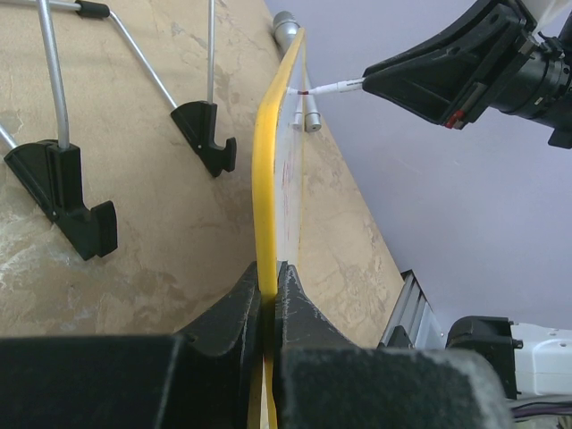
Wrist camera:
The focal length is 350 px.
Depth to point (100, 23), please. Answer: 11.5 inches
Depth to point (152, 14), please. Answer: 14.0 inches
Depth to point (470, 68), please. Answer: 11.4 inches
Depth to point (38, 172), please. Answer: 7.3 inches
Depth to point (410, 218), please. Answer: 26.4 inches
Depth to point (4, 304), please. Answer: 6.6 inches
